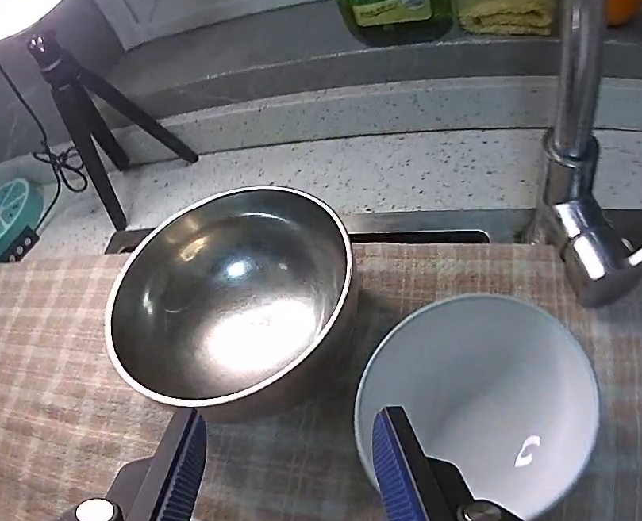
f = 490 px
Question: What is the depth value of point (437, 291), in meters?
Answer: Approx. 0.298 m

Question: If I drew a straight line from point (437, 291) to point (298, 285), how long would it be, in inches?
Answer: Approx. 3.4 in

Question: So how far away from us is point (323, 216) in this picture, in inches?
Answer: Approx. 10.7 in

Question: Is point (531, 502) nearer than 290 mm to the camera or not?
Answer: Yes

